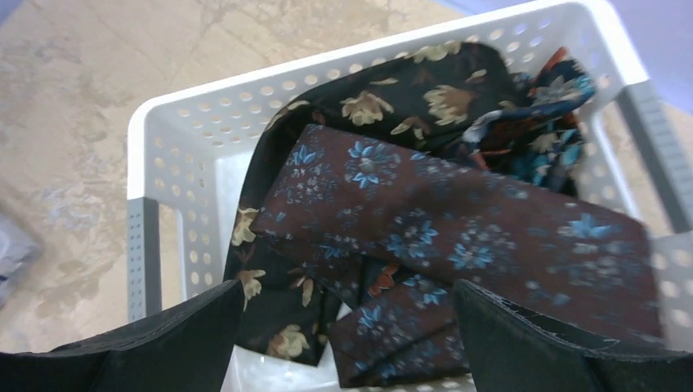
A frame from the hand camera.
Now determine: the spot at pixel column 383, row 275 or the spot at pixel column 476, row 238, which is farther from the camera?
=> The spot at pixel column 383, row 275.
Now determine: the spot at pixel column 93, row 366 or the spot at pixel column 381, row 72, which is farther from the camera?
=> The spot at pixel column 381, row 72.
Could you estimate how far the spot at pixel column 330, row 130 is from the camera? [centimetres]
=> Approximately 20.5 centimetres.
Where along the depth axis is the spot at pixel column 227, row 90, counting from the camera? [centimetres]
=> Approximately 22.4 centimetres.
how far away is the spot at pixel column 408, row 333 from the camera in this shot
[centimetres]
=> Approximately 19.6 centimetres.
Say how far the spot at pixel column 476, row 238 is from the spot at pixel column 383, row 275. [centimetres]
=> Approximately 7.1 centimetres.
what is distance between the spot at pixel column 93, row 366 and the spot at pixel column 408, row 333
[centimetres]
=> Approximately 16.1 centimetres.
